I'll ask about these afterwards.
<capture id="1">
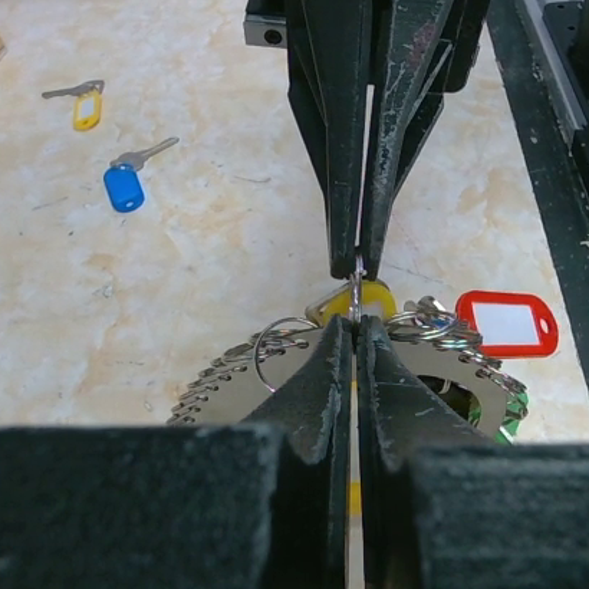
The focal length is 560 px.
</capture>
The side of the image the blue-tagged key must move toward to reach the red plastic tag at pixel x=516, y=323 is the right.
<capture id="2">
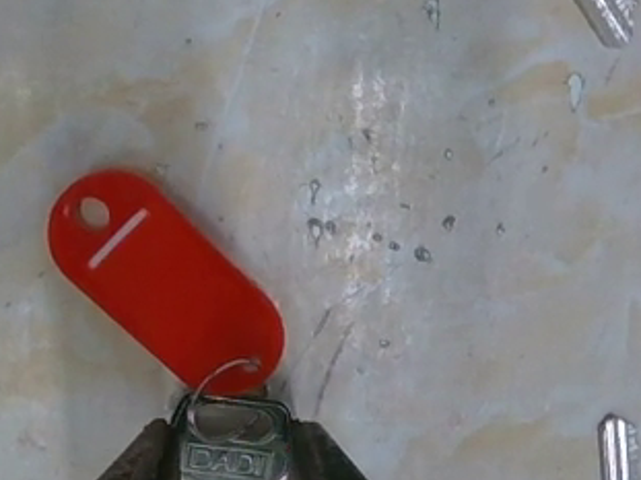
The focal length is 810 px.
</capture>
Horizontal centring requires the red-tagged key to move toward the right.
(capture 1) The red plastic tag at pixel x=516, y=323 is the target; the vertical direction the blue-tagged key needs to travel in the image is down.
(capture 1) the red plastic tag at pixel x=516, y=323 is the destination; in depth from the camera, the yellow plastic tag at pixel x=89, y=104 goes closer
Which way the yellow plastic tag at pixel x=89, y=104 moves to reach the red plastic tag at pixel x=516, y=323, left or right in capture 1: right.
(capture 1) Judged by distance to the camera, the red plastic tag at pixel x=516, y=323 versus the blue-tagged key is closer.
